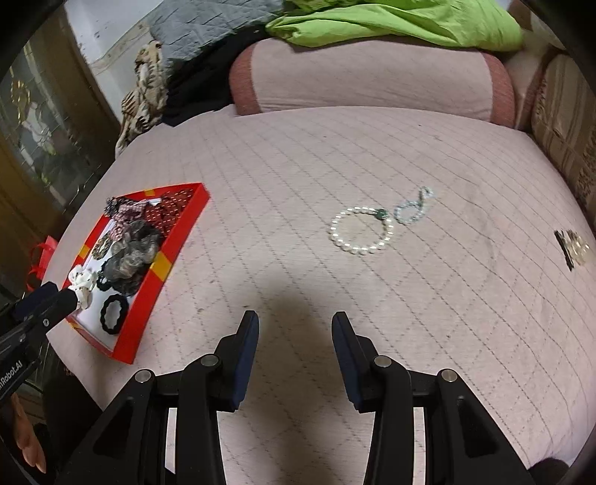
Q1. How far does the spot at pixel (193,199) lie from the point of view of this shot? Report lengths in millimetres.
A1. 284

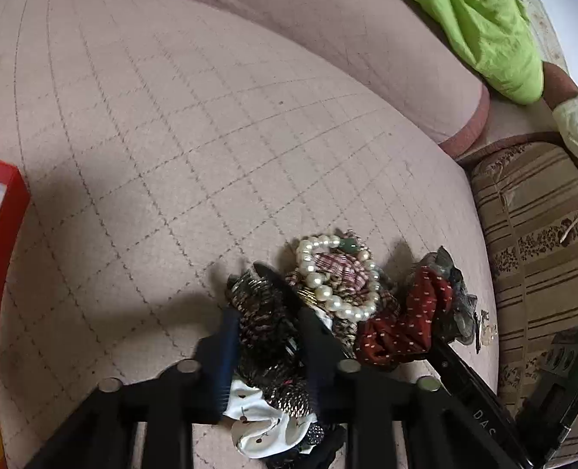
Q2. How far does the spot at pixel (395,222) lie from the point of view of this shot? Report lengths in millimetres.
A2. 272

